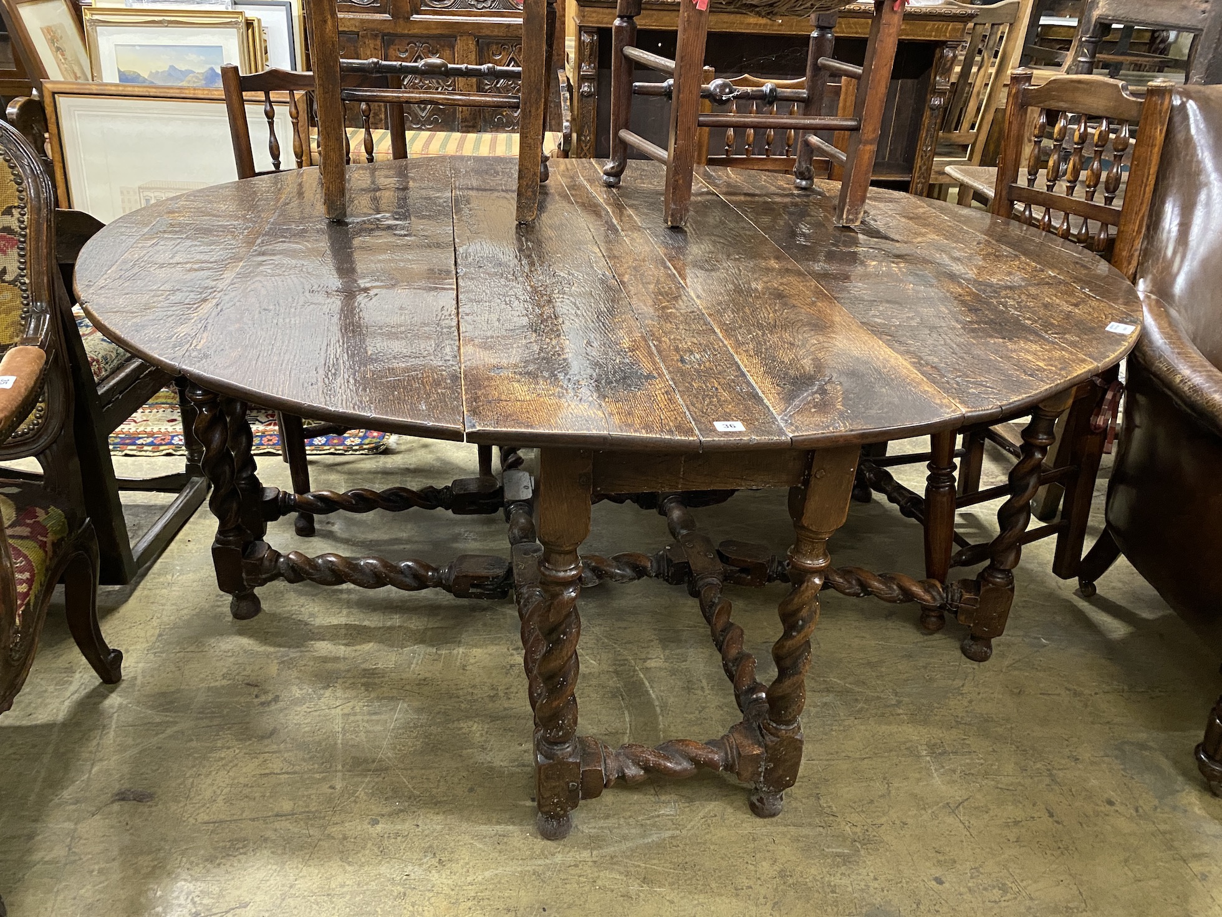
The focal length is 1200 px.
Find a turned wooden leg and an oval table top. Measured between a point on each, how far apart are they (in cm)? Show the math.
Turned wooden leg: pixel (560, 632), depth ≈ 200.0 cm
Oval table top: pixel (604, 304), depth ≈ 208.1 cm
Gap across the image ≈ 56.2 cm
Depth gap = 208.1 − 200.0 = 8.1 cm
Straight-line distance = √(gap across the image² + depth gap²) = √(56.2² + 8.1²) = 56.8 cm
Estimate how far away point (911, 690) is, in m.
2.583
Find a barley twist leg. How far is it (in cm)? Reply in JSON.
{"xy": [800, 619], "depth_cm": 205.3}
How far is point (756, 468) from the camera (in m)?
1.881
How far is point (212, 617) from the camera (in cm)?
272.2
